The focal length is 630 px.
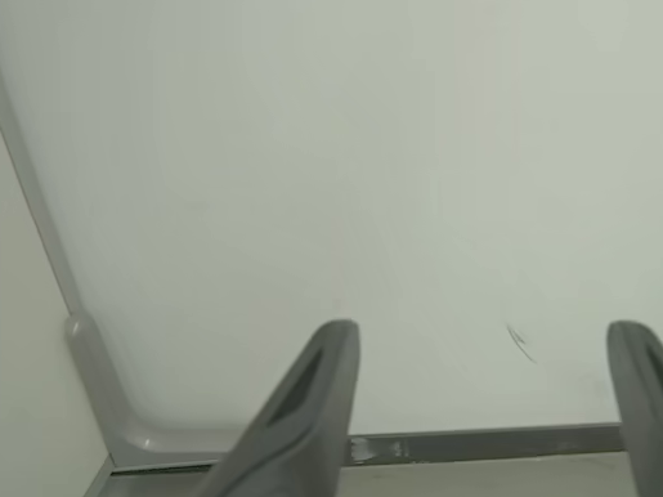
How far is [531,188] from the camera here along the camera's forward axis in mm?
639

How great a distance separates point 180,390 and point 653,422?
79.6 cm

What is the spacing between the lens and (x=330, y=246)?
2.333ft

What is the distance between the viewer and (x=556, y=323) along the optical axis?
69.4 centimetres

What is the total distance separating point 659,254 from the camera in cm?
63.5

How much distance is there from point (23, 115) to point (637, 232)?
643 millimetres

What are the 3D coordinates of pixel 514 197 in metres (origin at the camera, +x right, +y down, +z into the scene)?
(0.191, -0.056, 0.646)

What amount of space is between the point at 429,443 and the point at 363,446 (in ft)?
0.28

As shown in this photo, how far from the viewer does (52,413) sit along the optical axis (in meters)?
0.72

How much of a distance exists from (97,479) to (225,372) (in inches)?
6.98

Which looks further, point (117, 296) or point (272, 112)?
point (117, 296)

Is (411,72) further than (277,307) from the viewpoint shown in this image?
No

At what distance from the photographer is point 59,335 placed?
75.1cm

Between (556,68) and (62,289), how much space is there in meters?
0.57

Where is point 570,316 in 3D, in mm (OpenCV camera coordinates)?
(274, 77, 686)

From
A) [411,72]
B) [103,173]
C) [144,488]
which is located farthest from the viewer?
[144,488]

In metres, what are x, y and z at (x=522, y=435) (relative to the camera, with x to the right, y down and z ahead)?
(0.239, 0.240, 0.761)

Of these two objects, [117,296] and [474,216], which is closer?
[474,216]

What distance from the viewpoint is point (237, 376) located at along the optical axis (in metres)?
0.80

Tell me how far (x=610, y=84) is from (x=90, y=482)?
704 mm

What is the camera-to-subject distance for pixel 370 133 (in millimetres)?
654

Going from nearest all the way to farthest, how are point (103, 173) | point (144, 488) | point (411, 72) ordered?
point (411, 72) < point (103, 173) < point (144, 488)

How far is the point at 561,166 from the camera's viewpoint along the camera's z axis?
24.53 inches
